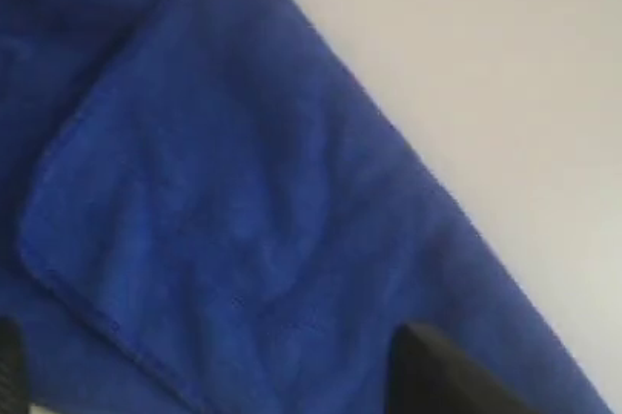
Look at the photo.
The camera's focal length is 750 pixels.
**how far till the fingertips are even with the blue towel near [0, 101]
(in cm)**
16

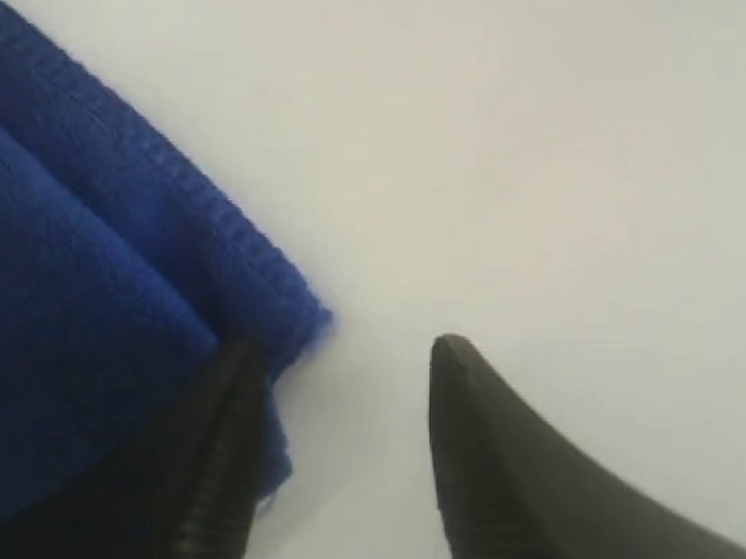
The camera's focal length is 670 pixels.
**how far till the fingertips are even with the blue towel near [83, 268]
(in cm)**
3

